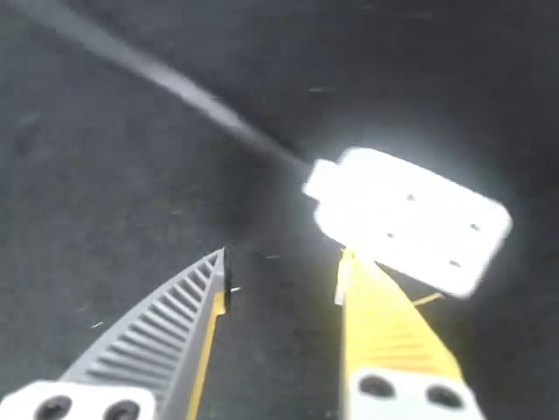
Is point (260, 73) or is point (18, 335) the farther one from the camera? Reply in plain English.
Probably point (18, 335).
distance from camera to point (150, 322)? No need to be exact. Reply in plain English.
About 9 centimeters.
Tell me how far into the scene point (439, 234) sits, measured from the camera. No need to be exact. Reply in plain English.
About 13 centimeters from the camera.
Give me the depth of point (169, 233). No need to be exact. Reply in plain English.
13 centimeters from the camera.
I want to know how far point (67, 184) is from the camera. No need to be exact. Reply in plain English.
Roughly 13 centimeters.
